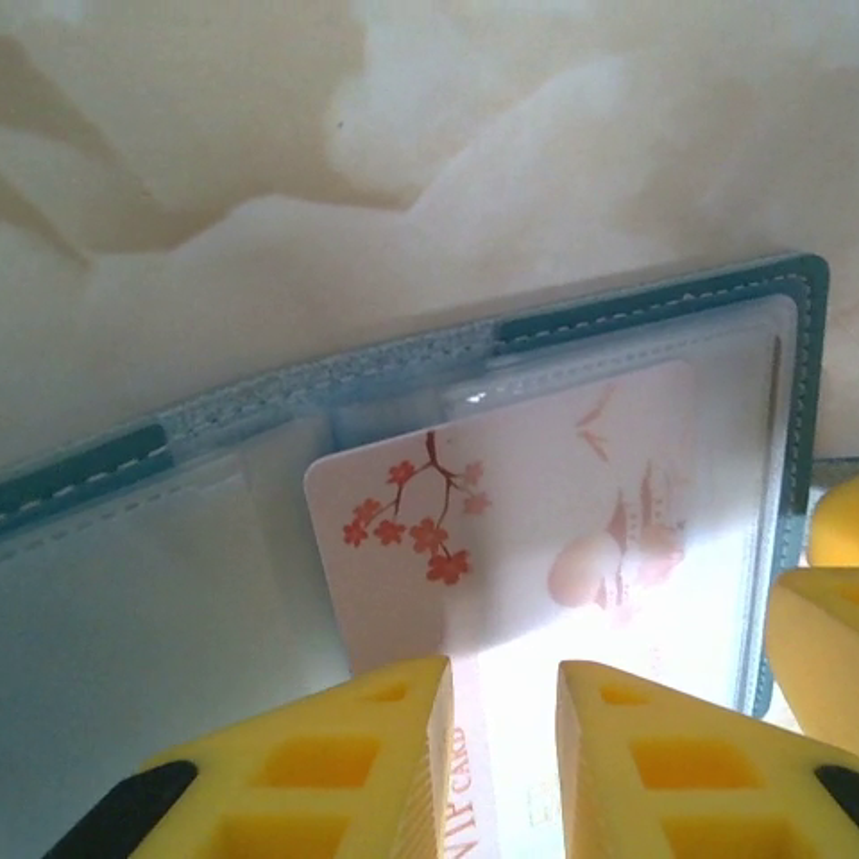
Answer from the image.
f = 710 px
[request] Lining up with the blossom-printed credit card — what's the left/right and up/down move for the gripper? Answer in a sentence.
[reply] You'd go 0.2 cm to the right and 1.6 cm up.
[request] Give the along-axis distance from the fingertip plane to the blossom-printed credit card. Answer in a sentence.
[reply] The blossom-printed credit card is 1.3 cm ahead.
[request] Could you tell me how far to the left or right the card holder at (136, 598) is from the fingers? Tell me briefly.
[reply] 4.3 cm to the left.
